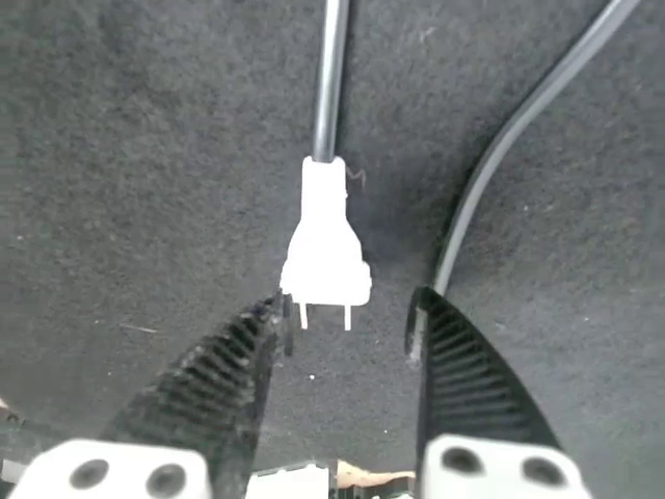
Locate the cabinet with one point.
I'd need a view that shows the cabinet, and this one doesn't.
Estimate the true distance between point (575, 458) and the white two-prong plug seen at (325, 260).
It's about 16.6 cm.
